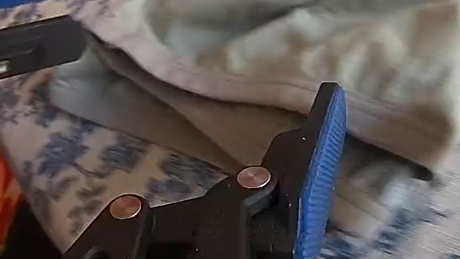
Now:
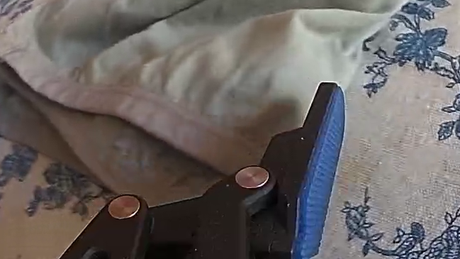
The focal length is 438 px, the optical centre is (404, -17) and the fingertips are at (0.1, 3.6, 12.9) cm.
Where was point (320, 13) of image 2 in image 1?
out of view
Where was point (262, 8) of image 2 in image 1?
out of view
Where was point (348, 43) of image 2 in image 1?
out of view
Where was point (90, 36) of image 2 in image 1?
[216, 23]
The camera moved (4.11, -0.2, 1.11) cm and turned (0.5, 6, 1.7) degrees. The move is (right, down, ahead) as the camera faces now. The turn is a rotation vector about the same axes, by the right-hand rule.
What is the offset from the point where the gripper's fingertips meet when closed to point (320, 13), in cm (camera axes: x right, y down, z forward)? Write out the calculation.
In image 1: out of view, so can't triangulate
Estimated depth: about 15.2 cm
Right of the camera = (x - centre x) * depth / focal length = (320 - 404) * 15.2 / 438 = -2.9 cm
Down from the camera = (y - centre y) * depth / focal length = (13 - (-17)) * 15.2 / 438 = 1.0 cm
From the fingertips = (right, down, depth) - fingertips = (-2.9, 1.0, 15.2) - (0.1, 3.6, 12.9) = (-3.0, -2.6, 2.3) cm
Between the fingers? no
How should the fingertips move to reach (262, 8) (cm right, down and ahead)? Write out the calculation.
In image 1: out of view, so can't triangulate
Estimated depth: about 16.2 cm
Right of the camera = (x - centre x) * depth / focal length = (262 - 404) * 16.2 / 438 = -5.3 cm
Down from the camera = (y - centre y) * depth / focal length = (8 - (-17)) * 16.2 / 438 = 0.9 cm
From the fingertips = (right, down, depth) - fingertips = (-5.3, 0.9, 16.2) - (0.1, 3.6, 12.9) = (-5.4, -2.7, 3.3) cm
Between the fingers? no
